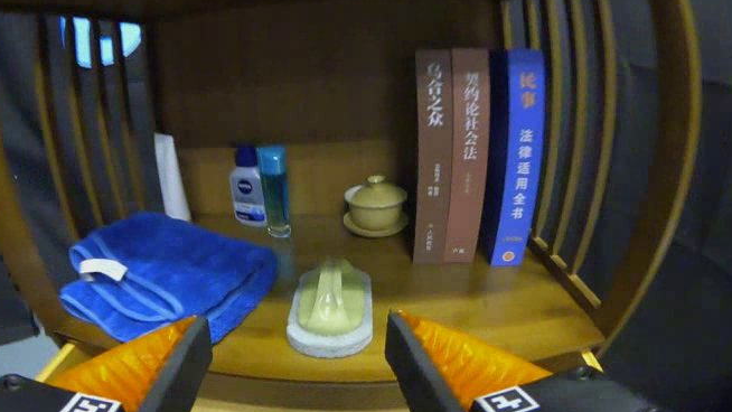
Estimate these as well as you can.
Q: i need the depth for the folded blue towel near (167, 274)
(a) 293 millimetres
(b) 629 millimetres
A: a
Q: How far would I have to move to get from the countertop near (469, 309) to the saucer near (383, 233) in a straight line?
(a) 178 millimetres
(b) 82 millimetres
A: a
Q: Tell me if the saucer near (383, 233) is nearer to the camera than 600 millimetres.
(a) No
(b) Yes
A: b
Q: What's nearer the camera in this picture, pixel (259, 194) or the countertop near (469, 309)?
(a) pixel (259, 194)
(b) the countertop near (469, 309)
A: b
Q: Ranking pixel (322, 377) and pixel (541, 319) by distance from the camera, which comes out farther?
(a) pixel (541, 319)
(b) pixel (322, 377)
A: a
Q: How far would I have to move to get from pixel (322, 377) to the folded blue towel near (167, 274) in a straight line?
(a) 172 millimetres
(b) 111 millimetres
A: a
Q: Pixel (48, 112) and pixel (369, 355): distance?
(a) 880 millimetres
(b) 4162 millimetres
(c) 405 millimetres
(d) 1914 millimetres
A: c
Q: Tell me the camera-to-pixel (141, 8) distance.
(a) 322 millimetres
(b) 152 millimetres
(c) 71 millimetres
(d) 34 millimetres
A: a
